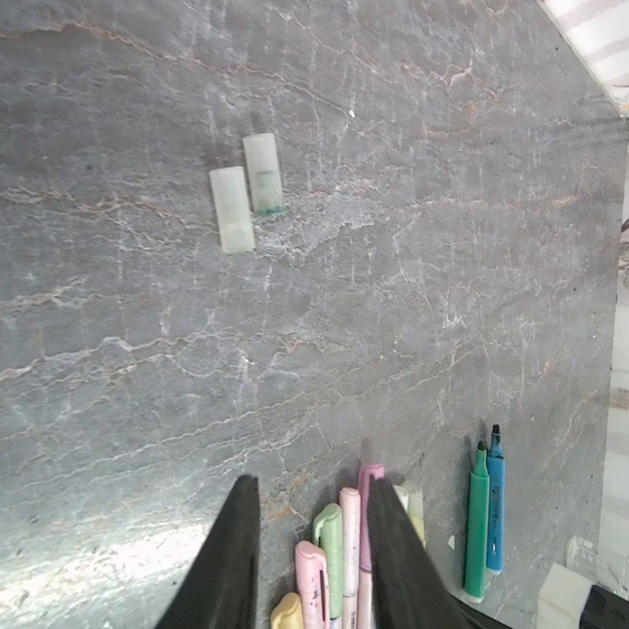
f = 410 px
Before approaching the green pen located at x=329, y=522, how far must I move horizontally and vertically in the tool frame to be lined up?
Go 0.9cm to the right and 14.0cm down.
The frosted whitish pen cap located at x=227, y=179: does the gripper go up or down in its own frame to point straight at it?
You'd move up.
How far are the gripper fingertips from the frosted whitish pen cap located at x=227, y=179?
My estimate: 12.6cm.
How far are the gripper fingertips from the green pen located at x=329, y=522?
My estimate: 16.4cm.
